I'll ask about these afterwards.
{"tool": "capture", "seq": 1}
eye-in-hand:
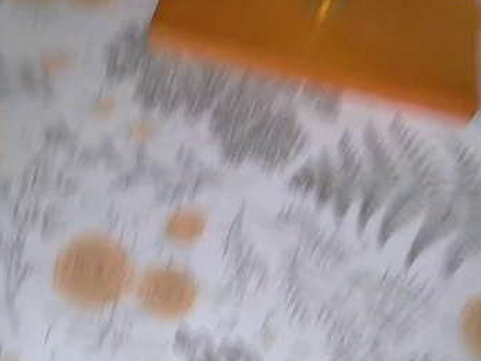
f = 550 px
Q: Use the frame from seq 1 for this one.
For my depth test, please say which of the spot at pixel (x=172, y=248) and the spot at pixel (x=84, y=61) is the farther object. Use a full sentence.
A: Of the spot at pixel (x=172, y=248) and the spot at pixel (x=84, y=61), the one with the larger depth is the spot at pixel (x=84, y=61).
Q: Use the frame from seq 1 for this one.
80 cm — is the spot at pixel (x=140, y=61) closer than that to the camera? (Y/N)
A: Y.
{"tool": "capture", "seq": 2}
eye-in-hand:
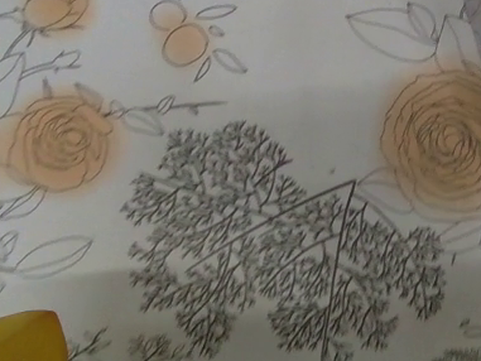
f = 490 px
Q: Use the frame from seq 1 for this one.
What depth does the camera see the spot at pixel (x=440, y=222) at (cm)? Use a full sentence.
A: In camera coordinates, the spot at pixel (x=440, y=222) has a depth of 32 cm.
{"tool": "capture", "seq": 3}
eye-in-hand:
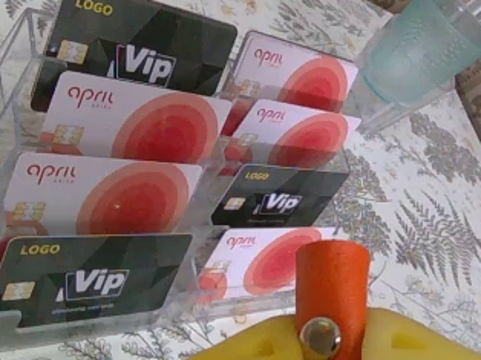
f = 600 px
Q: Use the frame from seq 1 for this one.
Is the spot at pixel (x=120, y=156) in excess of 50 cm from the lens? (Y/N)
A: N.
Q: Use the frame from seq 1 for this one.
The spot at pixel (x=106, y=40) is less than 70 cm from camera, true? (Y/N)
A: Y.
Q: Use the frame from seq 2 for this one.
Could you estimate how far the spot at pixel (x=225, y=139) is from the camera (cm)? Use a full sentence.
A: The estimated depth of the spot at pixel (x=225, y=139) from the camera is 13 cm.
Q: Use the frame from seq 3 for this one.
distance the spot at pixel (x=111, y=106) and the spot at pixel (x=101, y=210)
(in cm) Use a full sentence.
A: As the crow flies, the spot at pixel (x=111, y=106) to the spot at pixel (x=101, y=210) is 5 cm.
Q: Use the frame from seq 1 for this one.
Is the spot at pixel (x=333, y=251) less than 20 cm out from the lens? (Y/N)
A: N.
